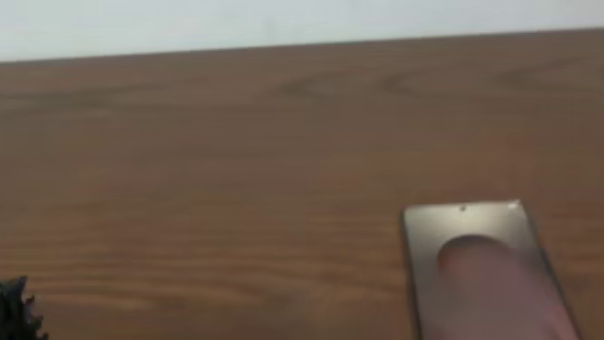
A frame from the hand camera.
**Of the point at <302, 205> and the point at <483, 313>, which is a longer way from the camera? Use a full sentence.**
Between the point at <302, 205> and the point at <483, 313>, the one lying at greater depth is the point at <302, 205>.

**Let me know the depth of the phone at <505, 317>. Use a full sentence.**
The camera sees the phone at <505, 317> at a depth of 0.301 meters.

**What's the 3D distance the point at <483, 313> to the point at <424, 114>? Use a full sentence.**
Taking depth into account, the point at <483, 313> and the point at <424, 114> are 0.215 meters apart.

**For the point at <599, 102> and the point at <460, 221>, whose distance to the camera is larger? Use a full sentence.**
In this photo, of the point at <599, 102> and the point at <460, 221>, the more distant one is the point at <599, 102>.

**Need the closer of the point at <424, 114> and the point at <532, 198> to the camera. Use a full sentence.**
Comparing how far the point at <424, 114> and the point at <532, 198> are from the camera, the nearer is the point at <532, 198>.

